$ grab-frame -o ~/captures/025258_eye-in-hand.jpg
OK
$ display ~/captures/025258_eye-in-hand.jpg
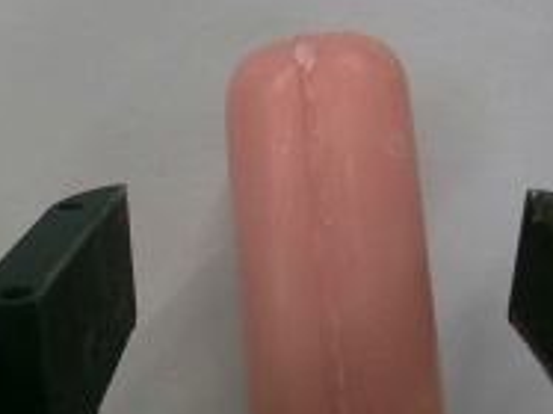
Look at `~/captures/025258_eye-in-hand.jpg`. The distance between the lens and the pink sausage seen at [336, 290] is 9.3 cm.
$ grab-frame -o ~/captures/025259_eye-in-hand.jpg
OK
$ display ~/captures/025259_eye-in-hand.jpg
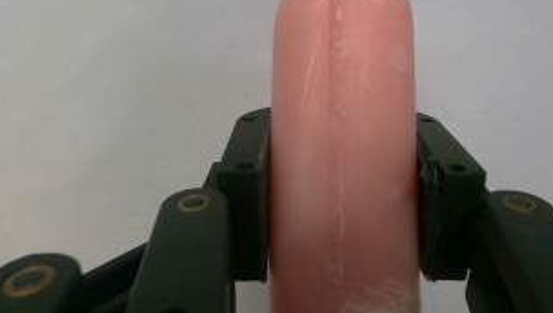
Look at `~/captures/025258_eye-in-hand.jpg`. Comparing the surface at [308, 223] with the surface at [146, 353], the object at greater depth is the surface at [146, 353].
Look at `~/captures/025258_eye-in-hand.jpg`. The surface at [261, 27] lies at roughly 15.7 cm from the camera.
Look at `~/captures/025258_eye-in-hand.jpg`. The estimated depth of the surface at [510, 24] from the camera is 15.8 cm.
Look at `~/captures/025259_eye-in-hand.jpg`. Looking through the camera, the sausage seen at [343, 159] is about 6.8 cm away.
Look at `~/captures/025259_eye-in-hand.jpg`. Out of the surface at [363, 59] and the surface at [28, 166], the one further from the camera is the surface at [28, 166].
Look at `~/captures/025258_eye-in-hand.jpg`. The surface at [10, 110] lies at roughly 15.3 cm from the camera.
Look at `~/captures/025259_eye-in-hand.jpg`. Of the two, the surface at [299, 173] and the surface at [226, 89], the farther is the surface at [226, 89].
